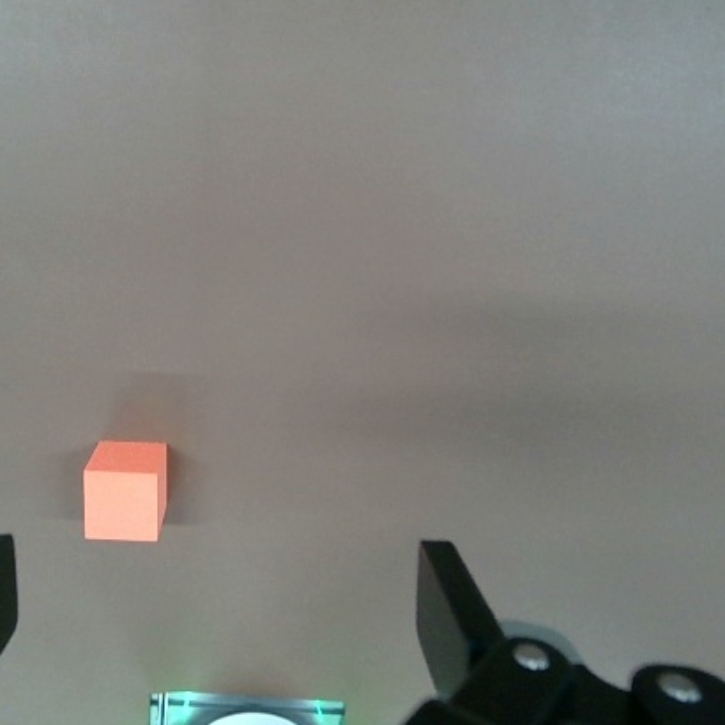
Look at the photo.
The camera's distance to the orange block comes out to 564 millimetres.
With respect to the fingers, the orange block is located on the left.
